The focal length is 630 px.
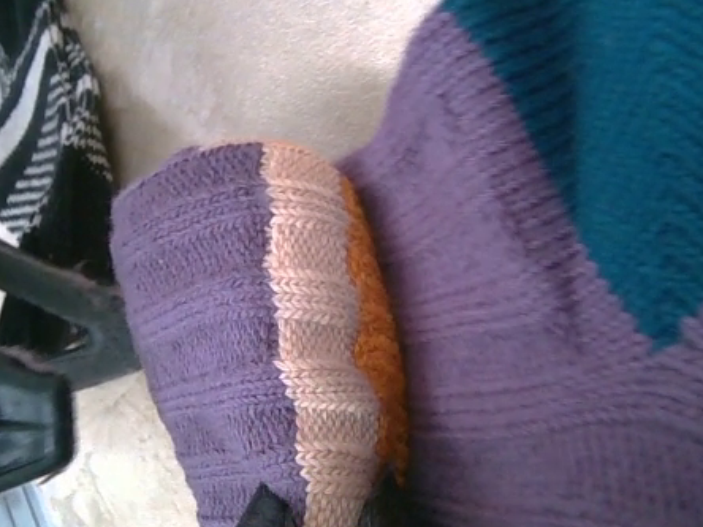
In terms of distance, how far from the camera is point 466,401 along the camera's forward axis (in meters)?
0.089

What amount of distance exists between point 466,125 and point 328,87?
0.042m

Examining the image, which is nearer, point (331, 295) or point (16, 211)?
point (331, 295)

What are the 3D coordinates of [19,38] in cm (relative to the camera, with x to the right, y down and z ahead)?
(-12.6, -8.5, 23.2)

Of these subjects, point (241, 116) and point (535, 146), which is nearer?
point (535, 146)

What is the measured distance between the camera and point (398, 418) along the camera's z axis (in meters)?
0.092

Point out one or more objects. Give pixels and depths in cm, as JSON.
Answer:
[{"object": "black-and-white striped sock", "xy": [8, 94], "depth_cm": 23.8}]

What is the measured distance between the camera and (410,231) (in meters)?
0.095

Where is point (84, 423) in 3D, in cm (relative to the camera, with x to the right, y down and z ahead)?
(-9.5, 5.7, 21.5)

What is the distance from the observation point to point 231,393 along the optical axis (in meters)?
0.083

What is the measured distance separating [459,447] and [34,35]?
21.5 centimetres

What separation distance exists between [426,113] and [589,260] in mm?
31

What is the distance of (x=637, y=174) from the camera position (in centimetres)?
7.2

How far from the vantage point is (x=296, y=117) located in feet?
0.410

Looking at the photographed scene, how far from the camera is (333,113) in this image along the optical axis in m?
0.117

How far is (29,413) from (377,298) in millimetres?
55

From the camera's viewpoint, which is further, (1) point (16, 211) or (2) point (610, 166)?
(1) point (16, 211)

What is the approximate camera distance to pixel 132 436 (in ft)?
0.604
